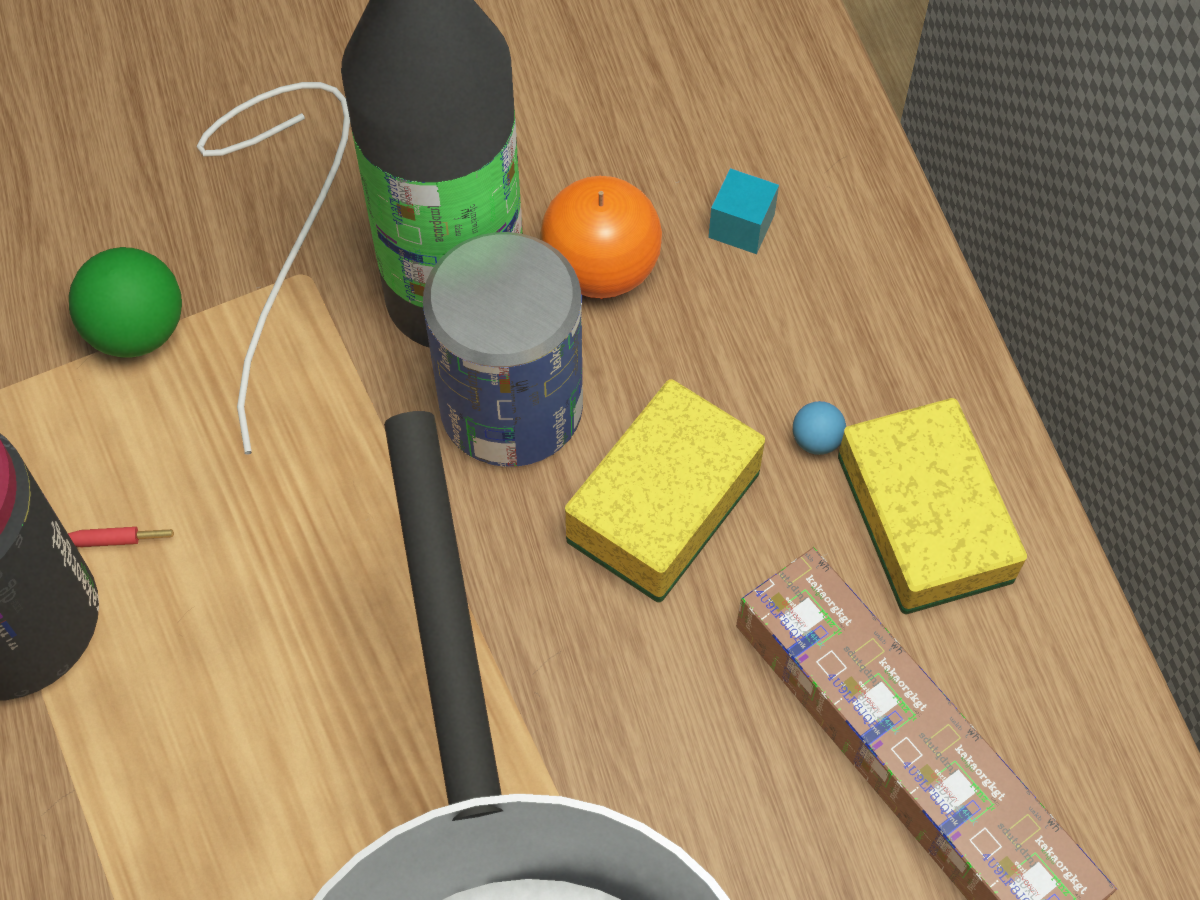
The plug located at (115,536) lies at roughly 35.6 inches from the camera.
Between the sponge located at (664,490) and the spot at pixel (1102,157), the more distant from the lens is the spot at pixel (1102,157).
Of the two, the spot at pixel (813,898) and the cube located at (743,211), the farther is the cube located at (743,211).
